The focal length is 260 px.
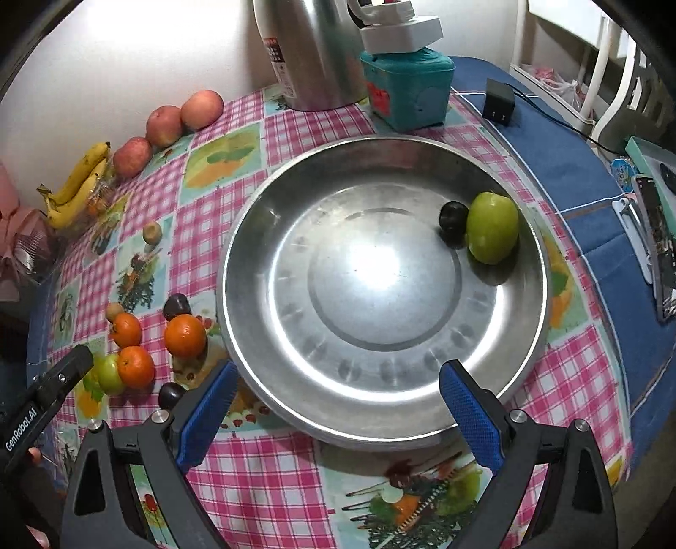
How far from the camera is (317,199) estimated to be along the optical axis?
8.45 inches

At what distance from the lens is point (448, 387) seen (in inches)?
3.88

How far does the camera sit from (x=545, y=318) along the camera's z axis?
0.400 feet

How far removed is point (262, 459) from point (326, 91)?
0.383 m

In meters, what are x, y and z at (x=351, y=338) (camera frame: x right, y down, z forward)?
(0.010, 0.032, 0.174)

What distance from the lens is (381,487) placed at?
128 millimetres

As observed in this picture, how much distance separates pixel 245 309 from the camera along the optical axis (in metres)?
0.174

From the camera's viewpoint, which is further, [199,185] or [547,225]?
[199,185]

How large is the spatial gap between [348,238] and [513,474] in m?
0.185

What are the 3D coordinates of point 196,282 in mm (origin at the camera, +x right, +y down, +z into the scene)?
(-130, -7, 215)

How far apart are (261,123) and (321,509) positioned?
41.9cm

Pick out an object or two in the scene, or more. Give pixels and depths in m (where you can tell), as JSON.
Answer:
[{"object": "teal box", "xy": [405, 86], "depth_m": 0.179}, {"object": "dark plum", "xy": [453, 216], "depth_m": 0.170}, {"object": "phone", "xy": [654, 236]}]

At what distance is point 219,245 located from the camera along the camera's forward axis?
0.734ft

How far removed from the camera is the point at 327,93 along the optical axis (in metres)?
0.254

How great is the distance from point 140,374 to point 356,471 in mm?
190

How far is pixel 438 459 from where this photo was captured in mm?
130

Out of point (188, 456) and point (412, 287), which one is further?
point (412, 287)

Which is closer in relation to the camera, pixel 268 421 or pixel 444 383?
pixel 444 383
